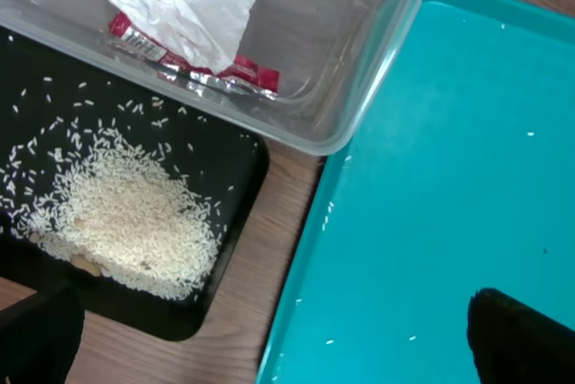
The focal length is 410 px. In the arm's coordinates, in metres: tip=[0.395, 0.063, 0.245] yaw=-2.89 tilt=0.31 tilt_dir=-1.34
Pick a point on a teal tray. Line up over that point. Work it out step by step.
Teal tray: pixel (502, 171)
Spot straight below the gripper: (274, 158)
Offset right in the image ≈ 0.192 m
Offset up in the image ≈ -0.008 m
Image right, in the arm's axes = (cos(yaw), sin(yaw)) = (cos(-2.89), sin(-2.89)) = (-0.969, -0.249)
Image up, in the arm's axes = (-sin(yaw), cos(yaw)) = (0.249, -0.969)
Move = offset right * image right + offset up * image up = 0.192 * (-0.969, -0.249) + (-0.008) * (0.249, -0.969) = (-0.188, -0.040) m
New position = tip + move = (0.395, 0.063) + (-0.188, -0.040) = (0.207, 0.023) m
Distance to move = sqrt((-0.188)^2 + (-0.040)^2) = 0.192 m
Lined up before moving (within 0.02 m)? 0.192 >= 0.02, so no
